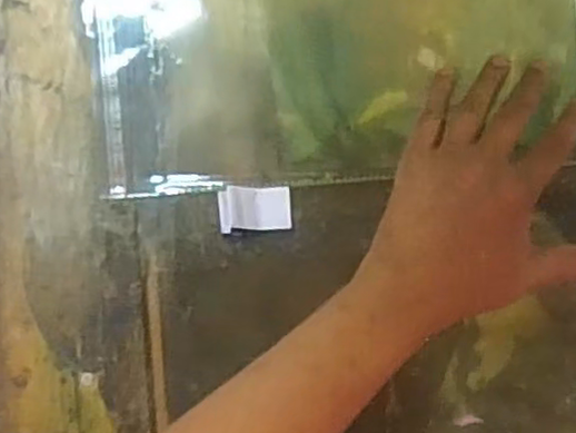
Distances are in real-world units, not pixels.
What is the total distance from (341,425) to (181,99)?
0.23 m

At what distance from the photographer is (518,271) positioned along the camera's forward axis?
0.40 meters

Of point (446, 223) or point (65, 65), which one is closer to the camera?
point (446, 223)

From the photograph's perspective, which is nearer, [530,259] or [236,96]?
[530,259]

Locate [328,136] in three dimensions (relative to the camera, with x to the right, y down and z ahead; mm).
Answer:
(28, -49, 471)

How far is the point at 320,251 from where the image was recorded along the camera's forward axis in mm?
456

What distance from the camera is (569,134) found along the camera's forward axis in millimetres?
421

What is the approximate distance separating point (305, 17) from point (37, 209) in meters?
0.20

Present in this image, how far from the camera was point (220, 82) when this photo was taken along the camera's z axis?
0.49 m

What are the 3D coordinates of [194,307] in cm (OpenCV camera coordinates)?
(-5.5, 5.7, 46.0)

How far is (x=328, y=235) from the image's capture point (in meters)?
0.46

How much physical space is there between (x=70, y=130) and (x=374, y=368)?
24.1 cm

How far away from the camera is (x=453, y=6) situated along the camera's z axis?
48.1cm

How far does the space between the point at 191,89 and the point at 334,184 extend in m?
0.11

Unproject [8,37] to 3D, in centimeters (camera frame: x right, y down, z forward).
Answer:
(-16.3, -10.5, 50.5)

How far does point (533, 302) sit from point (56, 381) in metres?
0.35

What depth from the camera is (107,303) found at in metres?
0.47

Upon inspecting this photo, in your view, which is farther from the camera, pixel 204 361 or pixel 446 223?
pixel 204 361

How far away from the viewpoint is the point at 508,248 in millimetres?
397

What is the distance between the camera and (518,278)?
40.2 centimetres

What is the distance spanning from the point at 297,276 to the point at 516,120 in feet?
0.53
